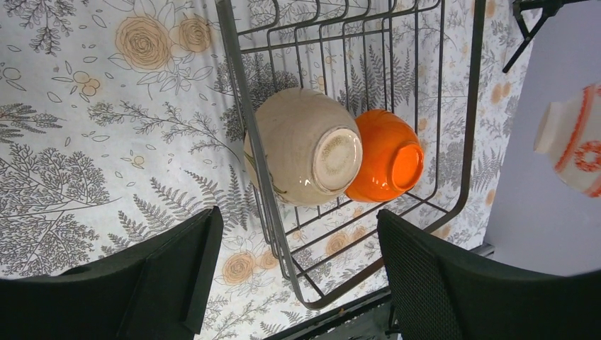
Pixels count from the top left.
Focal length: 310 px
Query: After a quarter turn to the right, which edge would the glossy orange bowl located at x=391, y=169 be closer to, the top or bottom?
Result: Bottom
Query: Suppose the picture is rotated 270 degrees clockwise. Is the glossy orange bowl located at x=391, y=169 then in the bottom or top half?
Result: Top
